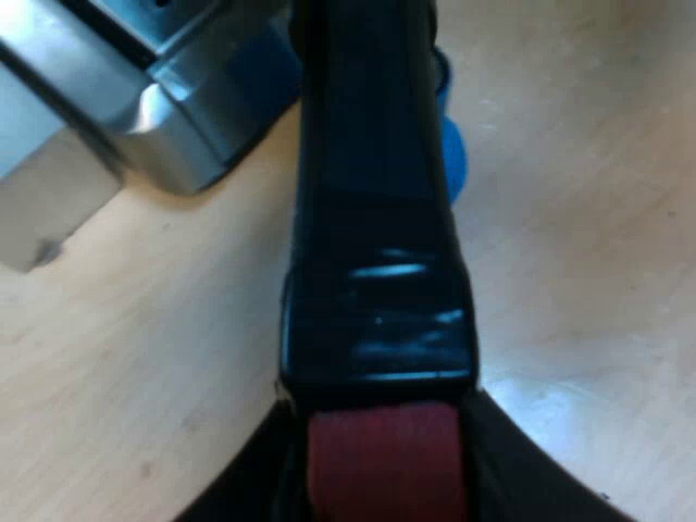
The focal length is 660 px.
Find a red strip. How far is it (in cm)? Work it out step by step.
Position in the image: (383, 464)
Endpoints: (308, 462), (461, 462)
Size in the image = 461 - 308 = 153 px
Actual size ≈ 1.9 cm
Depth = focal length * actual size / size in the image = 660 * 1.9 / 153 = 8.2 cm
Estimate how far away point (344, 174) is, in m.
0.10
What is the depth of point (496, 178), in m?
0.27
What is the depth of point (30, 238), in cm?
24.4
